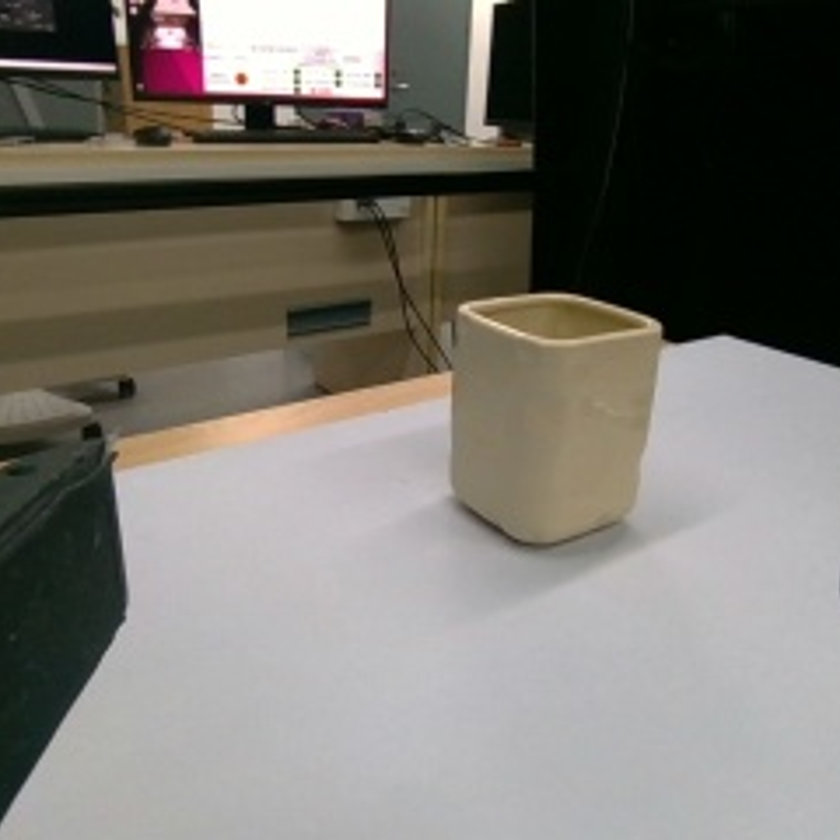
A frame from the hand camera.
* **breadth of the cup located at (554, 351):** 4 in
